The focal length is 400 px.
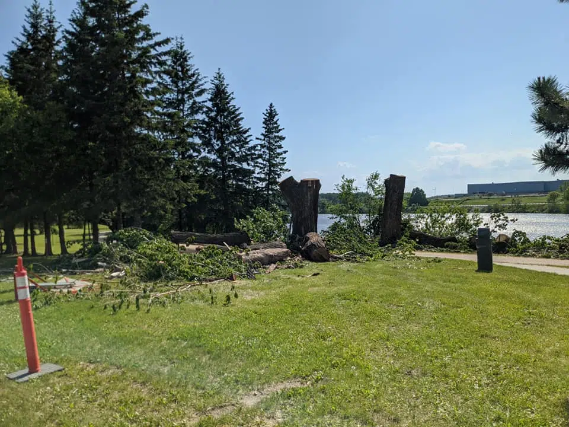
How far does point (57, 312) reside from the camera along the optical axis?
5984 mm

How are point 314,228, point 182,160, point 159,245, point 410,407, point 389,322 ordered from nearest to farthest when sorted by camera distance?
1. point 410,407
2. point 389,322
3. point 159,245
4. point 314,228
5. point 182,160

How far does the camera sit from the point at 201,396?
3162 mm

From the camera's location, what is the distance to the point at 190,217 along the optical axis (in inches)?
1029

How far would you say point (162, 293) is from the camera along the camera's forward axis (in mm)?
6973

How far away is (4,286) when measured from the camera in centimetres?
831

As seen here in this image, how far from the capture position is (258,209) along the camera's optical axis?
14289mm

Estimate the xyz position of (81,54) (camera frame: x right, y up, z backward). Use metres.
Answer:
(-7.58, 5.92, -15.01)

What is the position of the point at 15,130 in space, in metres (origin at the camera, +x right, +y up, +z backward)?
(-9.81, 3.02, -14.67)

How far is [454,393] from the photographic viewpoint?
3.11 metres

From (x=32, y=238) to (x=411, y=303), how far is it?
2027 cm

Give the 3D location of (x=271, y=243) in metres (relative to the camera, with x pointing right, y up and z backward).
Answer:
(-0.39, -0.87, -11.66)

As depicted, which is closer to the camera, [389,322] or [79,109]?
[389,322]

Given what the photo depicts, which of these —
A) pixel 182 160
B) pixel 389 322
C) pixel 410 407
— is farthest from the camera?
pixel 182 160

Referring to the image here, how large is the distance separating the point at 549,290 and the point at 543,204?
2661 cm

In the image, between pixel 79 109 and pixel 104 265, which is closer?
pixel 104 265

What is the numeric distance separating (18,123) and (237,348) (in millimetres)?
14875

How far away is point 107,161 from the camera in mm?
15398

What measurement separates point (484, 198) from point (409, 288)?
76.2 ft

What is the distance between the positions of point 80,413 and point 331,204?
517 inches

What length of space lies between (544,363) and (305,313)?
268cm

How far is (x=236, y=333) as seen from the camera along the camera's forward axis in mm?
4590
